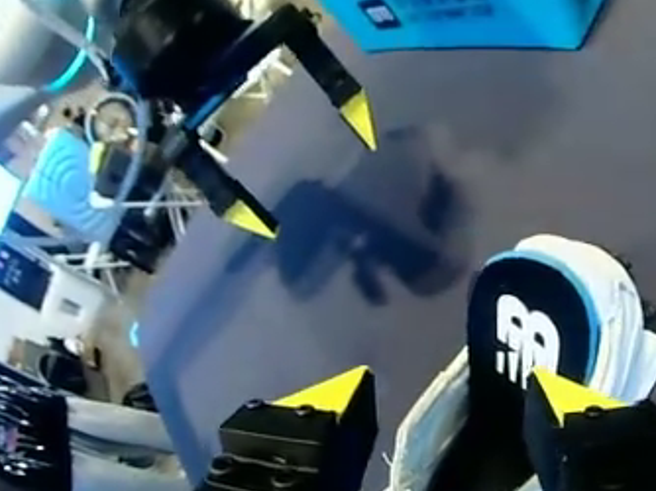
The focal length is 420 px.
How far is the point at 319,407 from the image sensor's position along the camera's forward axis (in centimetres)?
10.0

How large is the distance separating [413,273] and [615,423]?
281mm

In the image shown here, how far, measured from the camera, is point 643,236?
21.5 cm

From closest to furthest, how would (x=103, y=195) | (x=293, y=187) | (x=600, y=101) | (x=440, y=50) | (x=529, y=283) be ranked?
(x=529, y=283)
(x=600, y=101)
(x=440, y=50)
(x=293, y=187)
(x=103, y=195)

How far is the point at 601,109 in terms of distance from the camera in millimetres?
274

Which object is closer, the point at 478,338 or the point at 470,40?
the point at 478,338

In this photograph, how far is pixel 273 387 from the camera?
16.22 inches

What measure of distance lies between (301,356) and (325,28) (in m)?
0.673

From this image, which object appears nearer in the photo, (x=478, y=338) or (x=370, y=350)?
(x=478, y=338)

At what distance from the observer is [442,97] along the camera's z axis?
1.384 ft

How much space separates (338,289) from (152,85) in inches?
10.46

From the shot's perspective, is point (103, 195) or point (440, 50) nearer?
point (440, 50)

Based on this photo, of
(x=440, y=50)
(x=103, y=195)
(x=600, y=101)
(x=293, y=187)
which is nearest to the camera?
(x=600, y=101)

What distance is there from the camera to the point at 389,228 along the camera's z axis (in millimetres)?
389

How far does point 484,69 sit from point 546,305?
340 millimetres

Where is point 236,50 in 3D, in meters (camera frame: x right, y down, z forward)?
(-0.062, -0.115, 0.230)

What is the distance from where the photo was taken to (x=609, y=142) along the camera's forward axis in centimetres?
25.8

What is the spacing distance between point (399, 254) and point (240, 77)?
0.675 ft

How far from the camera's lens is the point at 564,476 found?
63mm

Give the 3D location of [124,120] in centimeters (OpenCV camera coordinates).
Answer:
(-157.0, -85.2, 272.1)

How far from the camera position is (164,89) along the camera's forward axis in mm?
210

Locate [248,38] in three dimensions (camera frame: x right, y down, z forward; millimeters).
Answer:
(-55, -121, 227)

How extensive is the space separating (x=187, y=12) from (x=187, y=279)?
55.9 cm
